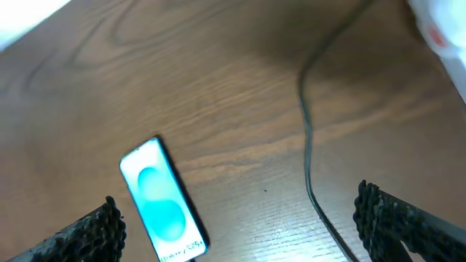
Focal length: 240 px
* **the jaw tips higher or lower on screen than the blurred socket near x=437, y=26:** lower
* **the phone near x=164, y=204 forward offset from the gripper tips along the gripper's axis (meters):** 0.16
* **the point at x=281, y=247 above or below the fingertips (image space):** below
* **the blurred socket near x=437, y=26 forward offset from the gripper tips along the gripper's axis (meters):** 0.13
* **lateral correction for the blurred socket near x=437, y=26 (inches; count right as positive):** +6
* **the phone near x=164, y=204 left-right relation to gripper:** left
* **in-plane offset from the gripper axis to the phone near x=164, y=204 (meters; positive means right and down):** (-0.09, +0.14)
